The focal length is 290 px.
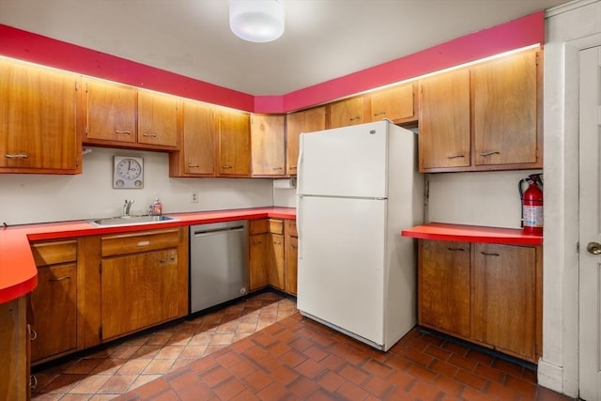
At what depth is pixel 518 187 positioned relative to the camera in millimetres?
2205

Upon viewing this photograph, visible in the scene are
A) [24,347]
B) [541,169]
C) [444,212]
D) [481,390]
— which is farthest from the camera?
[444,212]

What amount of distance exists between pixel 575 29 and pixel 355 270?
81.0 inches

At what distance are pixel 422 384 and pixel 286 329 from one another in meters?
1.13

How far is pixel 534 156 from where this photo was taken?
191 centimetres

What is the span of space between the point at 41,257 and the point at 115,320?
69cm

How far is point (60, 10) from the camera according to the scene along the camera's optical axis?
1819mm

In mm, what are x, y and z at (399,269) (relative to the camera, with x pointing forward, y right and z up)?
(2268, 778, -545)

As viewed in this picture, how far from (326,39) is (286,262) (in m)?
2.15

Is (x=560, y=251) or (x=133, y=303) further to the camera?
(x=133, y=303)

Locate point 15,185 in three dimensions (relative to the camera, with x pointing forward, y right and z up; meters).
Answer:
(2.27, -2.23, 0.12)

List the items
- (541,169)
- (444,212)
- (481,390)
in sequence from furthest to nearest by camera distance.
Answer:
(444,212) → (541,169) → (481,390)

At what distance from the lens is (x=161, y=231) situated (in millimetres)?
2469

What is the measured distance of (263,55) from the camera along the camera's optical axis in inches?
96.7

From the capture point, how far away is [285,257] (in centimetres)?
316

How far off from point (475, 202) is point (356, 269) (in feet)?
3.82

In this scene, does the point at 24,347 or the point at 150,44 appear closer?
the point at 24,347

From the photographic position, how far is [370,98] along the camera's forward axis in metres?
2.78

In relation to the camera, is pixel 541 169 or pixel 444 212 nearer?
pixel 541 169

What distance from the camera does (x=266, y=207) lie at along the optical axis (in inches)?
160

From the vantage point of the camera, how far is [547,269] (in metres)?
1.82

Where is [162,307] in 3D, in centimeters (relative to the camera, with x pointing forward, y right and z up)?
(248, -118, -92)

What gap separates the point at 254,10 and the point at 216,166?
192 centimetres
